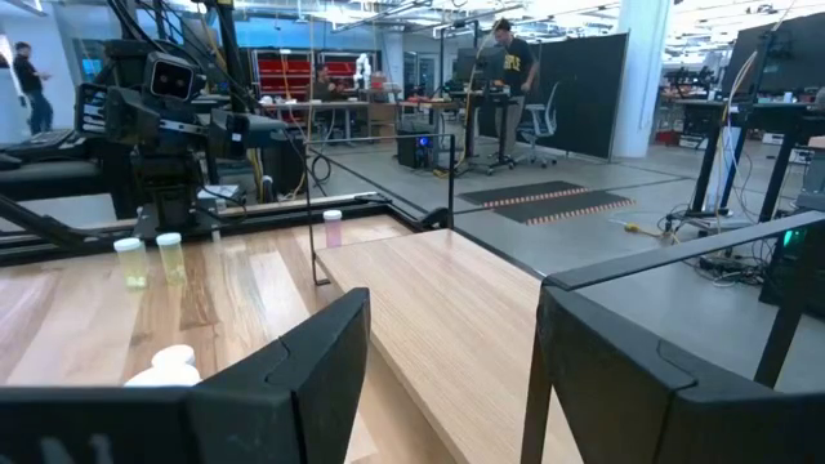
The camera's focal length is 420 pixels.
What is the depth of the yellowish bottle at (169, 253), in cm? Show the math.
Actual span: about 6.2 cm
Edges: (167, 233), (174, 284)
Apparent span = sqrt((174 - 167)^2 + (284 - 233)^2) = 51 px
Depth = focal length * actual span / apparent span = 420 * 6.2 / 51 = 51.1 cm
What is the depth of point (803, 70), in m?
1.913
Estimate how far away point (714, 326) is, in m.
1.581
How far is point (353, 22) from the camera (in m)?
3.110
